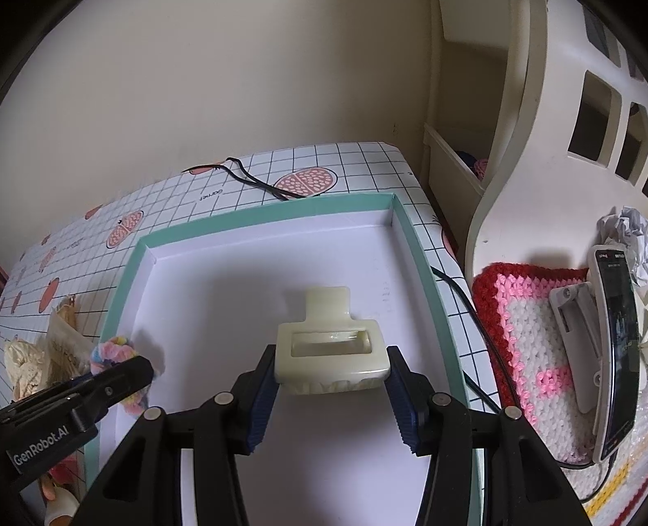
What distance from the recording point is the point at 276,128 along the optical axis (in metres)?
0.366

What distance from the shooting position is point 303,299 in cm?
16.3

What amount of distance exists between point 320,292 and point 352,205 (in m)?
0.088

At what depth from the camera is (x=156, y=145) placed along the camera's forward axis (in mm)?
353

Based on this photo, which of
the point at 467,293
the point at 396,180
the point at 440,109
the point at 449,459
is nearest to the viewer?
the point at 449,459

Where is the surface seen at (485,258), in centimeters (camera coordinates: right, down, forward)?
(12.2, -0.6, 16.4)

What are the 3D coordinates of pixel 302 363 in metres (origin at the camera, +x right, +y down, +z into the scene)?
(-0.009, 0.043, 0.101)

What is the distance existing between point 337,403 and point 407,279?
0.300 feet

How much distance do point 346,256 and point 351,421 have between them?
112mm

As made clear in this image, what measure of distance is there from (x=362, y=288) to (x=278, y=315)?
0.186ft

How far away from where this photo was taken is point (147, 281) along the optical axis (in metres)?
0.191

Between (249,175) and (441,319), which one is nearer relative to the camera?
(441,319)

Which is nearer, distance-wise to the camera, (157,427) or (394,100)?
(157,427)

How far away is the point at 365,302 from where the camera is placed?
0.517ft

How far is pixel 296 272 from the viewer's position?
0.585 feet

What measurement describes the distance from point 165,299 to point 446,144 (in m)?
0.365

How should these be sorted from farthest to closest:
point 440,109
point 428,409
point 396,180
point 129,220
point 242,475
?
point 440,109, point 129,220, point 396,180, point 242,475, point 428,409

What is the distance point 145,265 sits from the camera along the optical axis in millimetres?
192

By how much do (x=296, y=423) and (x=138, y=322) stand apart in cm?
15.5

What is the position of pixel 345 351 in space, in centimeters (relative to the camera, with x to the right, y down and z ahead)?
(1.0, 4.2, 11.3)

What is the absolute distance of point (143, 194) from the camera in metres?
0.319

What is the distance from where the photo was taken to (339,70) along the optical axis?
0.966 feet

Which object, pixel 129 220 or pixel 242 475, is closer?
pixel 242 475
